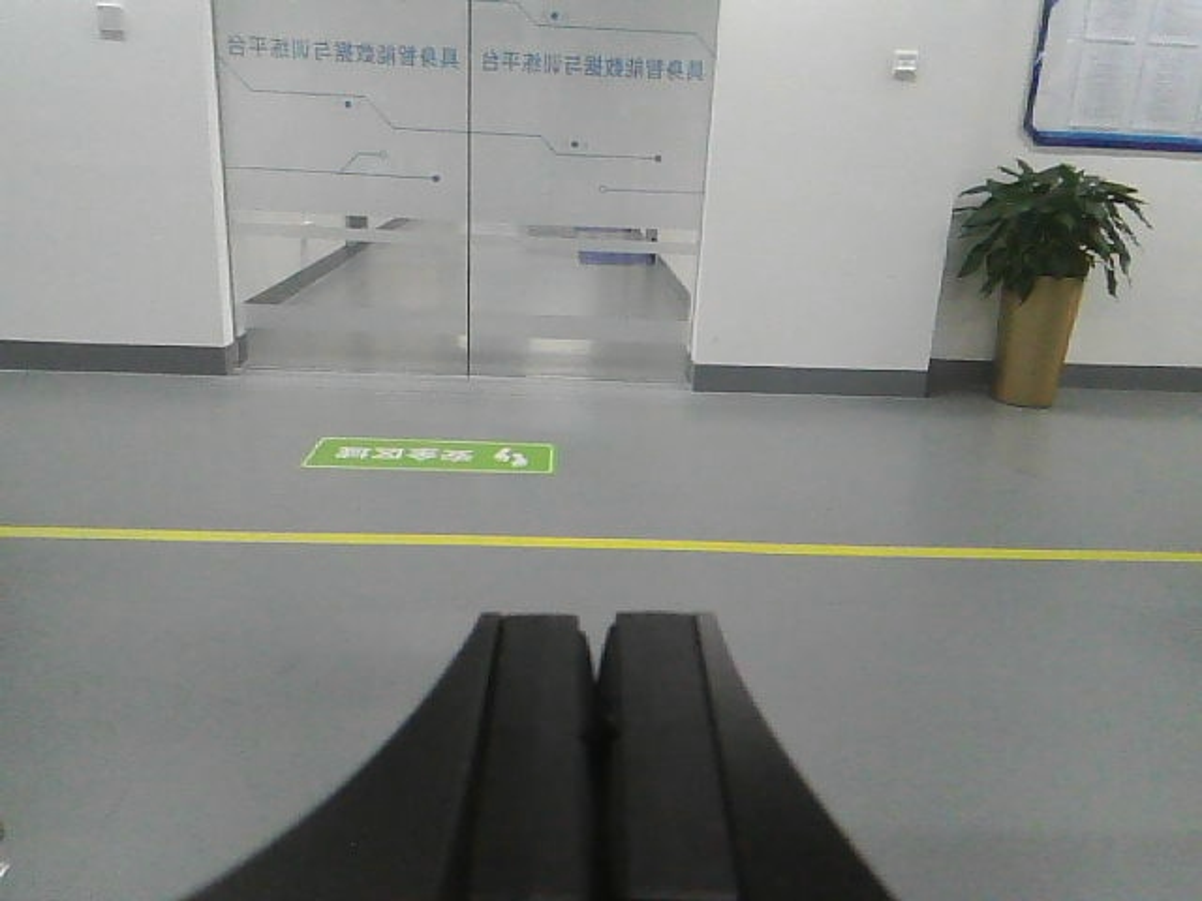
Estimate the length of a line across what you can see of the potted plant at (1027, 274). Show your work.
Physical span ≈ 76.9 cm
Endpoints: (995, 355), (1071, 168)
Span in pixels = sqrt((1071 - 995)^2 + (355 - 168)^2) = 202 px
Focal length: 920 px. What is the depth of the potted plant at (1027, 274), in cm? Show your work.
Distance = focal length * physical span / span in pixels = 920 * 76.9 / 202 = 350.2 cm
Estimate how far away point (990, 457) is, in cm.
308.3
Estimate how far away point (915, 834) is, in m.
1.411
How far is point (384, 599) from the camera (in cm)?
201.6
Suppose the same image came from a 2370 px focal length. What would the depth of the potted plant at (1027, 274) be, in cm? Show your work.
Distance = focal length * physical span / span in pixels = 2370 * 76.9 / 202 = 902.2 cm
